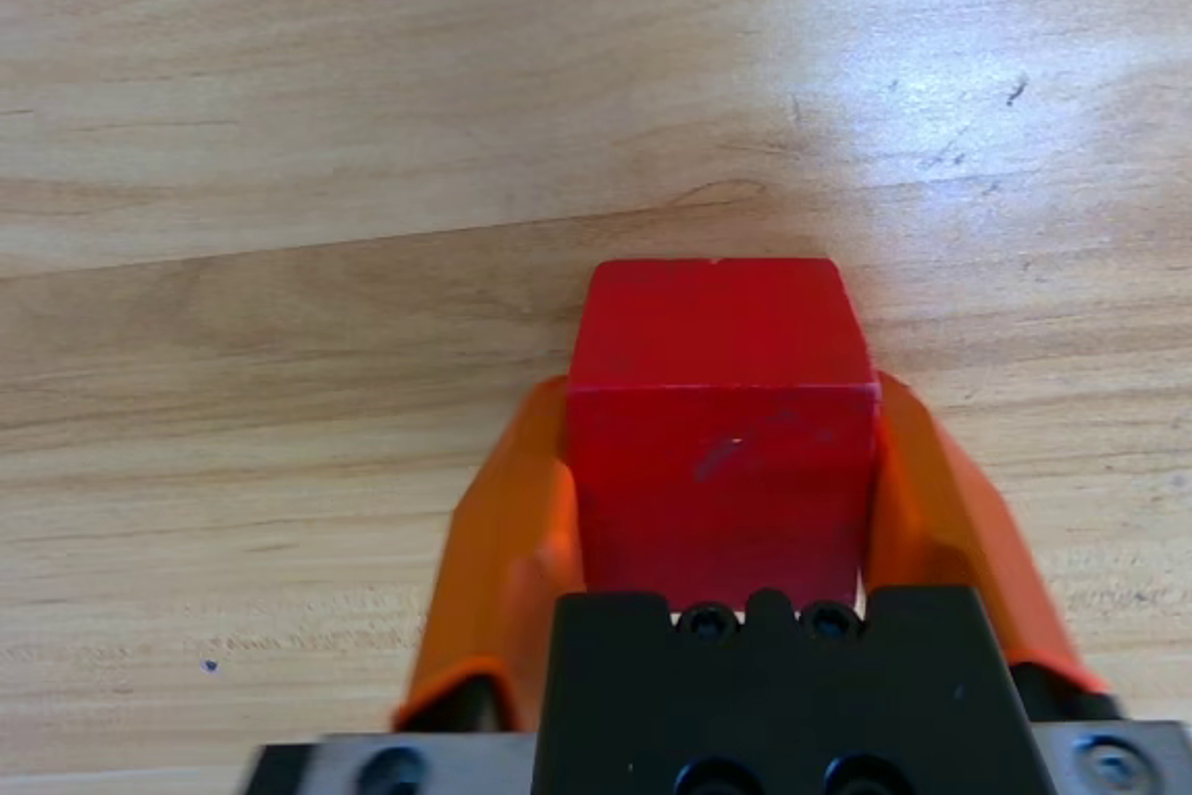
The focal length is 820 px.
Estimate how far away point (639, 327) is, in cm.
11.5
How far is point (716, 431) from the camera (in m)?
0.11
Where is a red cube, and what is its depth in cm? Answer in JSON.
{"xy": [716, 423], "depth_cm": 10.5}
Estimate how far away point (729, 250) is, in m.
0.14
